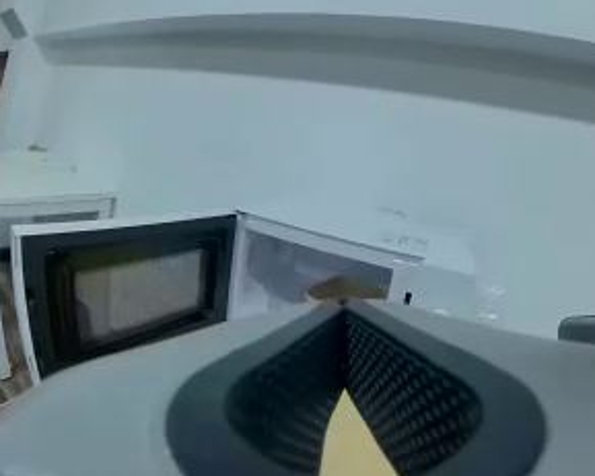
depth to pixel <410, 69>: 73.6 centimeters.
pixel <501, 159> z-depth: 68.8 centimeters.
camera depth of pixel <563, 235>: 65.8 centimeters.
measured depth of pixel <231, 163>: 105.3 centimeters.
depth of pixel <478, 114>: 68.7 centimeters.
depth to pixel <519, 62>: 60.5 centimeters.
